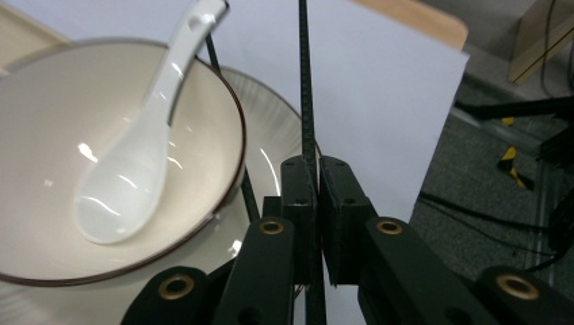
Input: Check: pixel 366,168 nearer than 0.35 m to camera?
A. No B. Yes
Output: B.
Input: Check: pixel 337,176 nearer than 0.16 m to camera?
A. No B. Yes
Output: B.
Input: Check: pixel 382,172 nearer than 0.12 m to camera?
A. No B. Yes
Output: A.
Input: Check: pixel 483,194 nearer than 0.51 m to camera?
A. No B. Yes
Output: A.
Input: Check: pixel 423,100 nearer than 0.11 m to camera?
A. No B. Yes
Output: A.
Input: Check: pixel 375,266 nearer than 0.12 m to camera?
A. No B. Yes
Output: B.
